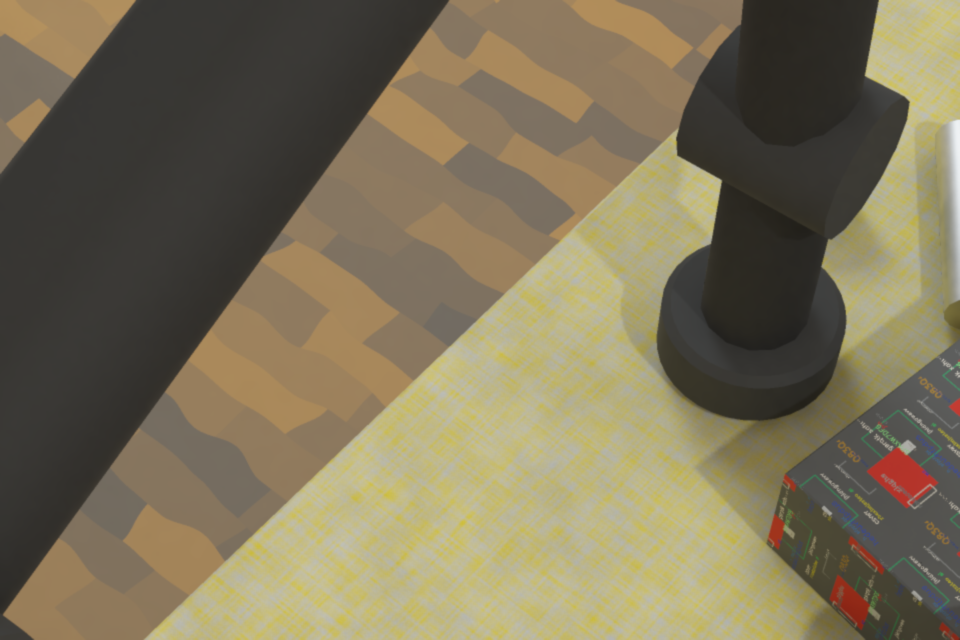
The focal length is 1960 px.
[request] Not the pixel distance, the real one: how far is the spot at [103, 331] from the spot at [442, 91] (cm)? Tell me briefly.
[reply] Just about 193.3 cm.
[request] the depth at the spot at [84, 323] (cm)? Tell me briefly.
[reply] Approximately 35.5 cm.
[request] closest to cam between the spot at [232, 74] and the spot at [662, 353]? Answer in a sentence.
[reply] The spot at [232, 74] is the nearer one.
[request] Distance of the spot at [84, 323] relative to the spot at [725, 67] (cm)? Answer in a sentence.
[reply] They're about 46.7 cm apart.
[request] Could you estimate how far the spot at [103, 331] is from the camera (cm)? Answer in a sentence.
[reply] It's about 35.7 cm away.
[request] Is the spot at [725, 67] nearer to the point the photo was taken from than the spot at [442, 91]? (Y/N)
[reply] Y
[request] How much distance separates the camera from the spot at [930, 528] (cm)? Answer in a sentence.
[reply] I'd estimate 80.3 cm.
